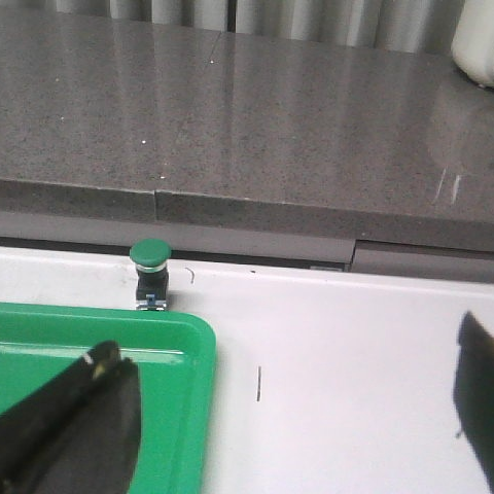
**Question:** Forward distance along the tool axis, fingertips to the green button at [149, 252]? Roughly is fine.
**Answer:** 35 cm

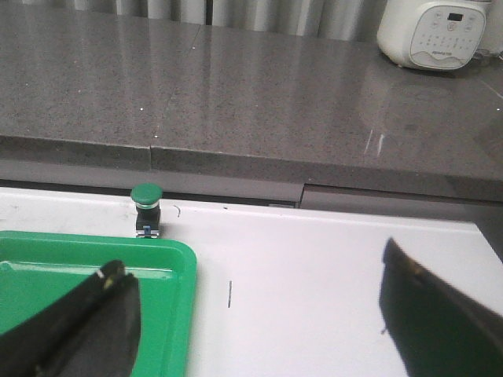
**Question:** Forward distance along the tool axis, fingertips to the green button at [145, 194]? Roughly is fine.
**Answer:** 35 cm

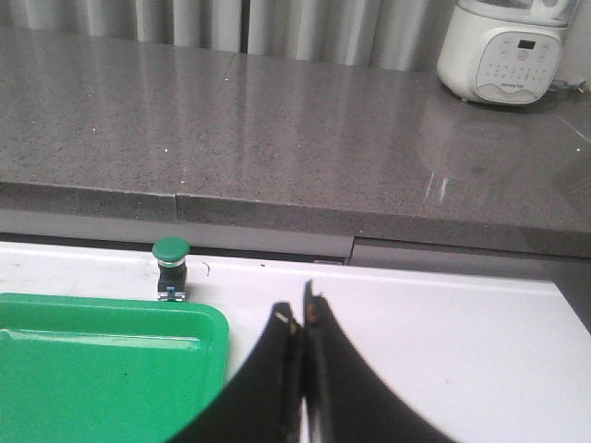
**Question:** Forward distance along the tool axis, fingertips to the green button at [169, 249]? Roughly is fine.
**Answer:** 34 cm

